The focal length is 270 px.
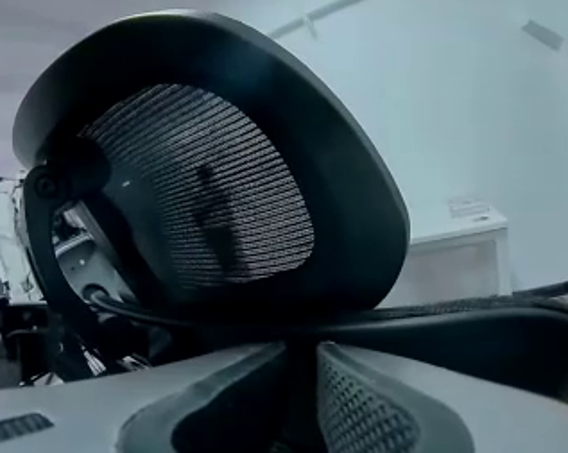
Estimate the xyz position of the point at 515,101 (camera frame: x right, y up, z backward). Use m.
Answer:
(1.301, 0.699, -1.132)

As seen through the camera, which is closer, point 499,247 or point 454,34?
point 499,247

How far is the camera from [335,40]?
4.920ft

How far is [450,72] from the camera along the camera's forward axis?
125.9 cm

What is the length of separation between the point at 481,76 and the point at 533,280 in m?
1.29

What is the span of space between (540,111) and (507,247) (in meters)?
0.94

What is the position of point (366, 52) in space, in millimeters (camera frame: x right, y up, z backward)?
(503, 1078, -1442)

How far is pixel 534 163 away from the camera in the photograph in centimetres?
116.6

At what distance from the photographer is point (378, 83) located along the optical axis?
1463 mm

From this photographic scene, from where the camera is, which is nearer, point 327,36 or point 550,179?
point 550,179

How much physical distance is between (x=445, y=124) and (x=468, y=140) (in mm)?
166

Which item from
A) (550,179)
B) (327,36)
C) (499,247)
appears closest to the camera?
(499,247)

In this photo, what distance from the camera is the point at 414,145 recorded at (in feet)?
4.81

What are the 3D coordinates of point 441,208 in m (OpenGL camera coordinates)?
(0.855, 0.091, -1.330)

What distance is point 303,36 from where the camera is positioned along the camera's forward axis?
1587 mm

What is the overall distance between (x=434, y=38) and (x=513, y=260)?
1435mm

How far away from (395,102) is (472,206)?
0.77m

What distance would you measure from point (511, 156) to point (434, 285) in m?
0.93

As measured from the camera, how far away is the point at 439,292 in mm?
1588

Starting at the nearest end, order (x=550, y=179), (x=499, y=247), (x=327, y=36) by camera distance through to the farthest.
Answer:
(x=499, y=247) < (x=550, y=179) < (x=327, y=36)

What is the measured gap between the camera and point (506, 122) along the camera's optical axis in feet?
3.90

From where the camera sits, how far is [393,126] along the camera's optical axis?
1.50 metres

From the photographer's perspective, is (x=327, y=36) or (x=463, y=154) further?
(x=327, y=36)
